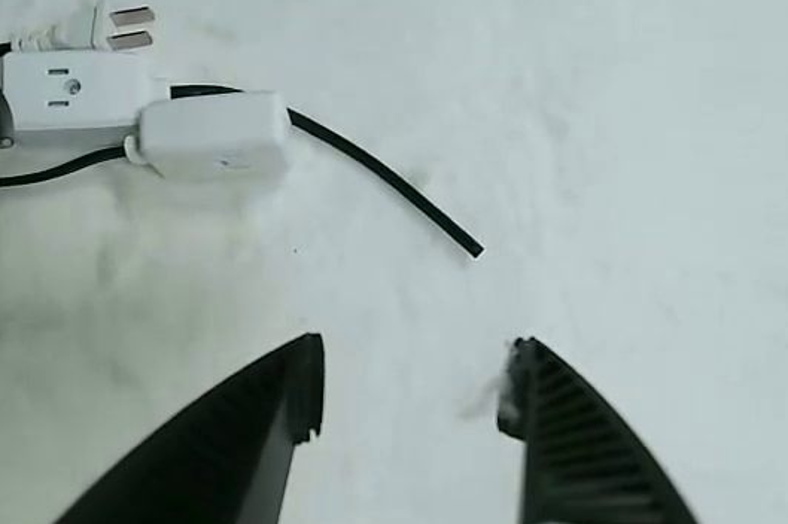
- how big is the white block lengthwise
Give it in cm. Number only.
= 5.8
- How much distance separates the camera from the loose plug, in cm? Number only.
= 23.3
